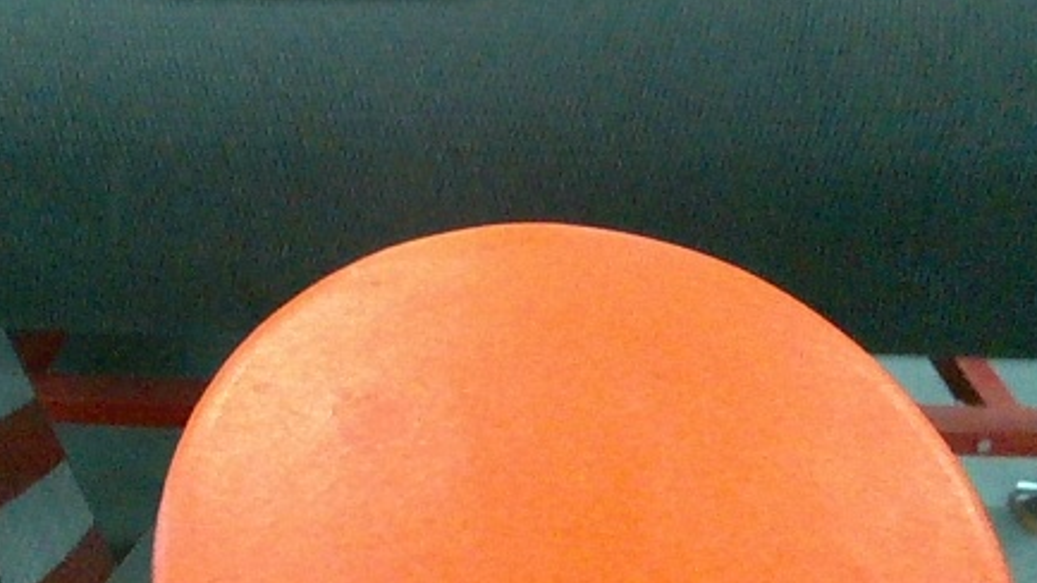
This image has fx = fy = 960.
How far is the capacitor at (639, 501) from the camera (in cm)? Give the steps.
Actual size: about 5.5 cm
Endpoints: (161, 501), (978, 501)
Apparent size = 978 - 161 = 817 px
Distance = focal length * actual size / apparent size = 960 * 5.5 / 817 = 6.5 cm
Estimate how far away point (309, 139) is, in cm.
18.9
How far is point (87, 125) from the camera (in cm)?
19.1
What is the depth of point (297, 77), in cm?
19.5
